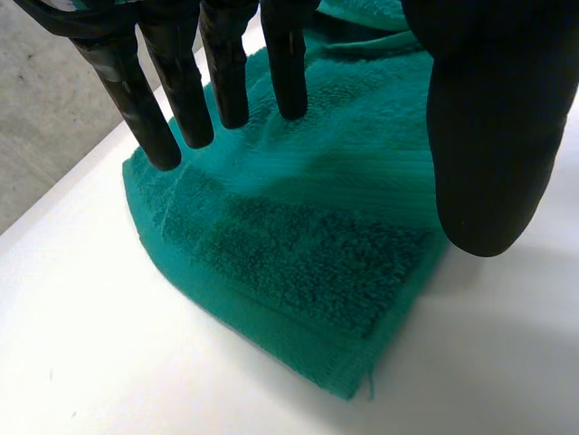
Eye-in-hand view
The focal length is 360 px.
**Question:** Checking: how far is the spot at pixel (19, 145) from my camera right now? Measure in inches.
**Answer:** Maybe 23.5 inches.

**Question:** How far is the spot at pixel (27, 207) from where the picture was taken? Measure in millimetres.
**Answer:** The depth is 611 millimetres.

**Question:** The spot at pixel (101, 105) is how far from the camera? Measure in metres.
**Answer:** Roughly 0.679 metres from the viewpoint.

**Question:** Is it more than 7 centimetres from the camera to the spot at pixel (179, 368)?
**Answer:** yes

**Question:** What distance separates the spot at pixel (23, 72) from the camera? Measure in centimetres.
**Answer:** Approximately 59.1 centimetres.

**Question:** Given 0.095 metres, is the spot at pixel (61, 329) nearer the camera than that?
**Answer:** no

